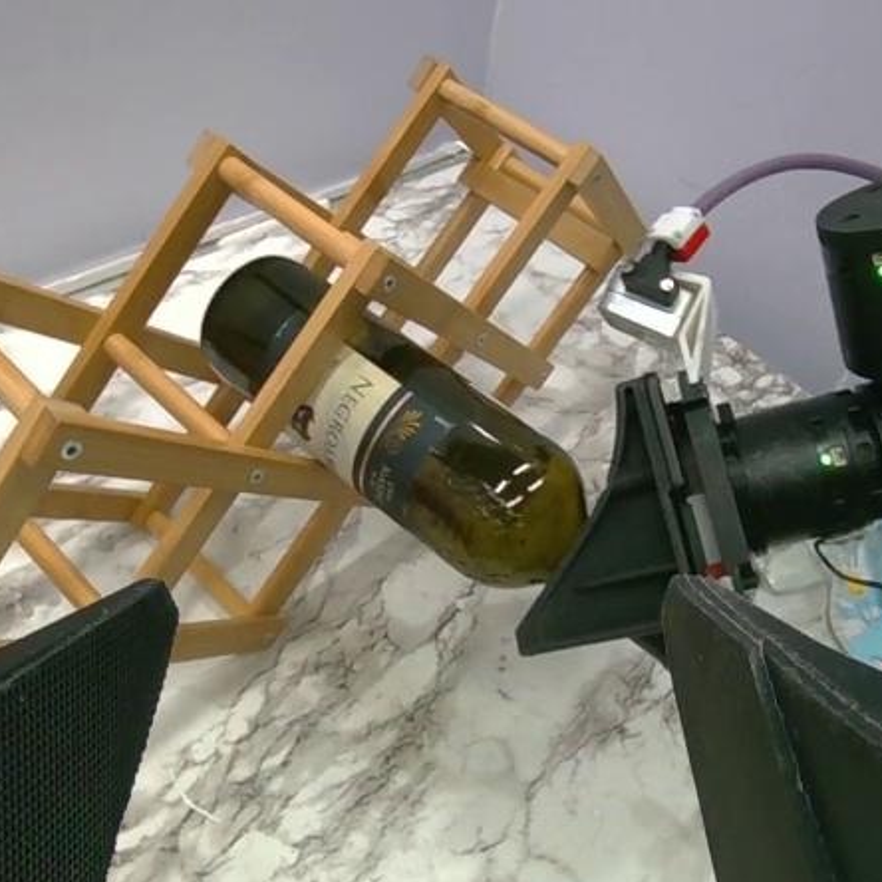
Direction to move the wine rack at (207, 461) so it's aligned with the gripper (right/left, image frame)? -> right
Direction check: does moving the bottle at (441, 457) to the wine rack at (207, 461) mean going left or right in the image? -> left
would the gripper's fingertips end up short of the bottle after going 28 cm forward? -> no
